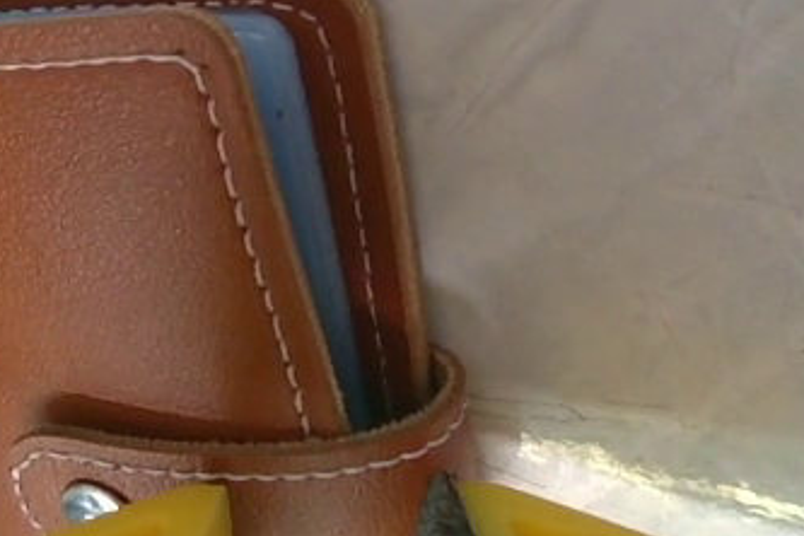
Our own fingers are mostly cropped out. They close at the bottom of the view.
required gripper move to reach the card holder at 32,208: left by 2.7 cm, then up by 3.3 cm, then forward by 0.6 cm
